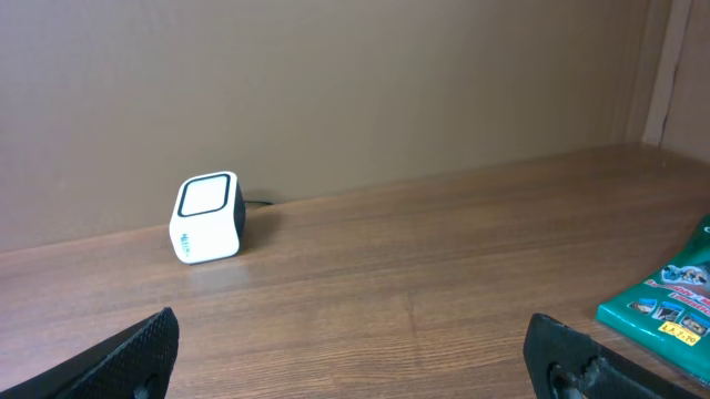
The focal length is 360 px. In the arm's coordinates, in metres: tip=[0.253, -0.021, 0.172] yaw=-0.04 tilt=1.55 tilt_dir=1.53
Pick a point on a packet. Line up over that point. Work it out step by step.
Packet: at (657, 314)
Spot straight below the gripper: below the image
Gap right in the image ≈ 0.220 m
Gap up in the image ≈ 0.148 m
Image right, in the arm's axes = (cos(yaw), sin(yaw)) = (cos(-0.04), sin(-0.04)) = (0.999, -0.040)
Image up, in the arm's axes = (-sin(yaw), cos(yaw)) = (0.040, 0.999)
Move = gap right × image right + gap up × image up = 0.220 × (0.999, -0.040) + 0.148 × (0.040, 0.999) = (0.226, 0.139) m
Goal = tip + move = (0.253, -0.021) + (0.226, 0.139) = (0.479, 0.118) m
Distance to move = √(0.226² + 0.139²) = 0.265 m
Lined up to begin with (within 0.02 m)? 0.265 ≥ 0.02, so no
